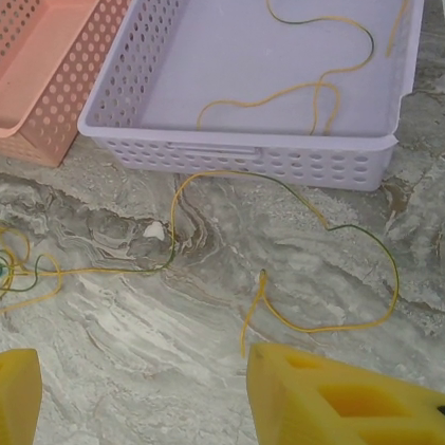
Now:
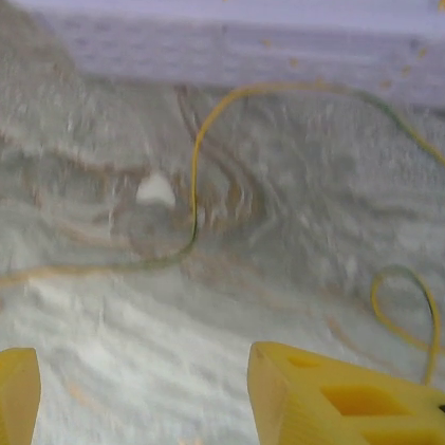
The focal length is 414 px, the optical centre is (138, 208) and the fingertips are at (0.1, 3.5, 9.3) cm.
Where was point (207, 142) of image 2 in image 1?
[186, 205]
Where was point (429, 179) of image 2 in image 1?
[313, 228]
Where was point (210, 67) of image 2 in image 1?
[186, 164]
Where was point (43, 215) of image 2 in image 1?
[93, 243]
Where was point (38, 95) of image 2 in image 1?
[101, 179]
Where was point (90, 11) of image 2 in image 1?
[119, 136]
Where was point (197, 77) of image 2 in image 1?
[181, 169]
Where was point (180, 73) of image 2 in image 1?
[171, 167]
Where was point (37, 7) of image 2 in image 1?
[91, 136]
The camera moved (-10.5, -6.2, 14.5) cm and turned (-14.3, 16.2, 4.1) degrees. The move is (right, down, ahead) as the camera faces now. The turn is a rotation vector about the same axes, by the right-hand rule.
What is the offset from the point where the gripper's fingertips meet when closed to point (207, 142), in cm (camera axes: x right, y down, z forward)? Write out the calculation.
Same point in image 1: (186, 205)
Lens distortion: small
Corrected for the turn = (186, 205) rotated by (14.3, -16.2, -4.1) degrees = (63, 99)
Disparity in x = 63 - 207 = -144 px
Pixels from centre = 63 - 138 = -75 px
Depth = (focal length × move right - pixels from centre × move ahead) / disparity = (414 × (-10.5) - (-75) × 14.5) / (-144) = (-4347 - (-1087.5)) / (-144) = -3259.5 / (-144) = 22.6 cm
Right of the camera = (x - centre x) × depth / focal length = (207 - 138) × 22.6 / 414 = 3.8 cm
Down from the camera = (y - centre y) × depth / focal length = (142 - 208) × 22.6 / 414 = -3.6 cm
From the fingertips = (right, down, depth) - fingertips = (3.8, -3.6, 22.6) - (0.1, 3.5, 9.3) = (3.7, -7.1, 13.3) cm
Between the fingers? no
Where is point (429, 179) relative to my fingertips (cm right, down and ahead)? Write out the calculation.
Same point in image 1: (313, 228)
Lens distortion: small
Corrected for the turn = (313, 228) rotated by (14.3, -16.2, -4.1) degrees = (186, 117)
Disparity in x = 186 - 429 = -243 px
Pixels from centre = 186 - 138 = 48 px
Depth = (focal length × move right - pixels from centre × move ahead) / disparity = (414 × (-10.5) - 48 × 14.5) / (-243) = (-4347 - 696) / (-243) = -5043 / (-243) = 20.8 cm
Right of the camera ≈ 14.8 cm
Down from the camera ≈ -1.5 cm
From the fingertips = (right, down, depth) - fingertips = (14.8, -1.5, 20.8) - (0.1, 3.5, 9.3) = (14.7, -5.0, 11.5) cm
Between the fingers? no
